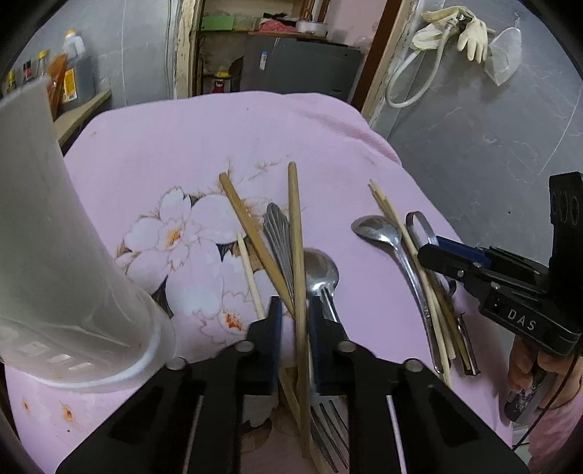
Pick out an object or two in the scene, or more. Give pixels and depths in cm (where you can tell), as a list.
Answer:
- white holder (54, 255)
- pink-clothed tabletop (218, 138): 22.4 cm
- chopstick (297, 255): 15.0 cm

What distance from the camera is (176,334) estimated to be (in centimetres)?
10.9

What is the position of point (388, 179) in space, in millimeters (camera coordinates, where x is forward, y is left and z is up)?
(242, -115, 79)

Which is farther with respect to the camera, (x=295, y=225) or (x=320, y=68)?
(x=320, y=68)

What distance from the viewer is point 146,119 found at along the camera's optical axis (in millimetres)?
228

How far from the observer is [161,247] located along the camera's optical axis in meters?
0.138

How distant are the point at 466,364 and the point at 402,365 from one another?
121 mm

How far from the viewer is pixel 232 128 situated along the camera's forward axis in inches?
9.46

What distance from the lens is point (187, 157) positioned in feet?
0.647

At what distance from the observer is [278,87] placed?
89.4cm

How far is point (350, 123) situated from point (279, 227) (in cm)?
23.6

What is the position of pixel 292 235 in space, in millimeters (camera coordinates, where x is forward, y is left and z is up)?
(161, 0, 7)

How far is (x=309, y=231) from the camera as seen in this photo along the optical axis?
0.176 m

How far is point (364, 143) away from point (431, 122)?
636 millimetres

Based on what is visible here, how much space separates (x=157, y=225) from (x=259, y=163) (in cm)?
11.7

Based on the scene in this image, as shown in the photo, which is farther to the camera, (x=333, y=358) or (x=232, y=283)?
(x=232, y=283)

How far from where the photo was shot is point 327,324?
0.099 m
